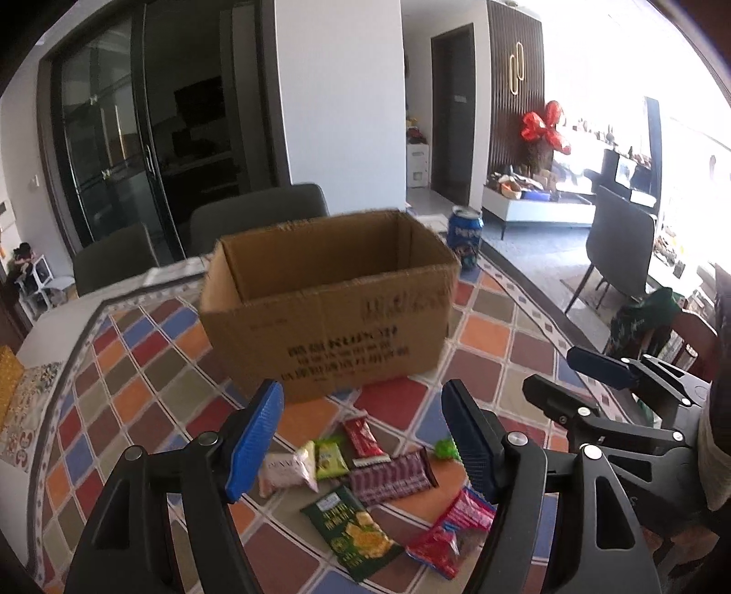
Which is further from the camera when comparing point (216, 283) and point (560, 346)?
point (560, 346)

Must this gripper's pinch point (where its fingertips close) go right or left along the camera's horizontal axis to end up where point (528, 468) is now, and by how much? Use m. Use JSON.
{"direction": "right", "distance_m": 0.045}

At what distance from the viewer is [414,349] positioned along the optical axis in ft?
0.95

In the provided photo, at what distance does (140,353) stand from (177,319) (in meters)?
0.10

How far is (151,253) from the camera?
2.177 feet

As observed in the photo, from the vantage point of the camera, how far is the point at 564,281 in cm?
171.5

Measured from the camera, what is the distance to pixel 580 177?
2.27 m

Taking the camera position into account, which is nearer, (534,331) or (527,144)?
(534,331)

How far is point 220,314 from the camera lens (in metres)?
0.20

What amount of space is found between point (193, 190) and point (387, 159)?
262.4 cm

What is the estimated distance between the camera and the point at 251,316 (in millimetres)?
211

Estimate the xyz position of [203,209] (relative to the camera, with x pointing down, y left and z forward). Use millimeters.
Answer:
(-261, 408, 609)

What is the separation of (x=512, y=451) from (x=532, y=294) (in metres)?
0.46

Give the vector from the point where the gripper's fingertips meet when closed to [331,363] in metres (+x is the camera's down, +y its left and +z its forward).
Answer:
(0.017, 0.029, 0.141)

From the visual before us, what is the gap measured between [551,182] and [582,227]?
3.077ft

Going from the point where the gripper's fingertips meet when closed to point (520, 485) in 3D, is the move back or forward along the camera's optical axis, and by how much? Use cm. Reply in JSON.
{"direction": "back", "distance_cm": 7.7}

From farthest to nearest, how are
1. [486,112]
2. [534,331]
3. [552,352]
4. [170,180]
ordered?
1. [170,180]
2. [486,112]
3. [534,331]
4. [552,352]

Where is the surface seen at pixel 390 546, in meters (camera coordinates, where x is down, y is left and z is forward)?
(0.197, -0.024, 0.174)

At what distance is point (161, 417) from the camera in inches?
11.03

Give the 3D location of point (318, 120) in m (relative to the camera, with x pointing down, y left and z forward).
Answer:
(-0.887, 0.205, 1.084)

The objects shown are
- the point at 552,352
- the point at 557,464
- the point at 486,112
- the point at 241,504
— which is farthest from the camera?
the point at 486,112

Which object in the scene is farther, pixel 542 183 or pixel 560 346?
pixel 542 183

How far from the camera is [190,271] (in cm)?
56.8

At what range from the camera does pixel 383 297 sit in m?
0.23

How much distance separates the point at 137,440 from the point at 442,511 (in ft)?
1.21

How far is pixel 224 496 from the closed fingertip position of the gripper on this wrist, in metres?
0.08

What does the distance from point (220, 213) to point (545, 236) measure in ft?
9.11
